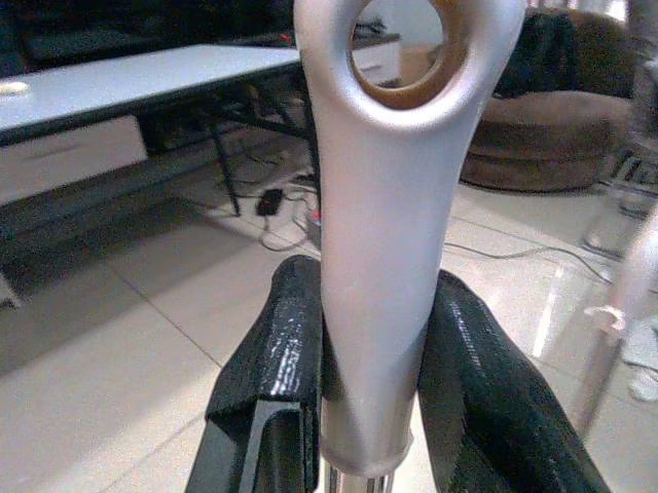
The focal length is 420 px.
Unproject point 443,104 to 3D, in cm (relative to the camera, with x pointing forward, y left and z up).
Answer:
(5.8, -1.6, 2.0)

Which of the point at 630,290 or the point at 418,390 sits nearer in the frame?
the point at 418,390

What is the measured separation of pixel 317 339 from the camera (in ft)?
0.225

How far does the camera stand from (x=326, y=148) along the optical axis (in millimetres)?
63

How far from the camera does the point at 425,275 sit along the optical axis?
6.9cm

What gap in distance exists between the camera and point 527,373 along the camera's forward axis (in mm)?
62

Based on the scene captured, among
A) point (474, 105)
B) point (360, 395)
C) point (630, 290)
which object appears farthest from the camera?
point (630, 290)

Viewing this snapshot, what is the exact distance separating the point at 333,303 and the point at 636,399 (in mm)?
1139

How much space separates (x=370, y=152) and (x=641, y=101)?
143.7 centimetres

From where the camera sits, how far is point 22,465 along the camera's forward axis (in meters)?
0.897

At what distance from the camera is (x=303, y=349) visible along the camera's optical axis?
64 mm

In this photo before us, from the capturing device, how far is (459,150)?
0.202 ft

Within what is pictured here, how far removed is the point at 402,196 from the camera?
61mm

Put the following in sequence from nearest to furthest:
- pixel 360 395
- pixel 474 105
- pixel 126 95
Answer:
pixel 474 105 → pixel 360 395 → pixel 126 95

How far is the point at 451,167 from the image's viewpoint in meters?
0.062

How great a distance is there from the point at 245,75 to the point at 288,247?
0.686 metres

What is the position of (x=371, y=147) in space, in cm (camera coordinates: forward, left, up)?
(5.9, -0.6, 1.4)

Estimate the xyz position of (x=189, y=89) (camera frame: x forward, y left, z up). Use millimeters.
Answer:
(892, 304, 338)

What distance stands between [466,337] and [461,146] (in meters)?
0.030

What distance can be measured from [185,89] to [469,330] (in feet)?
3.116

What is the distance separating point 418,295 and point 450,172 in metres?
0.021

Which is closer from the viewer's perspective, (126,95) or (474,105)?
(474,105)
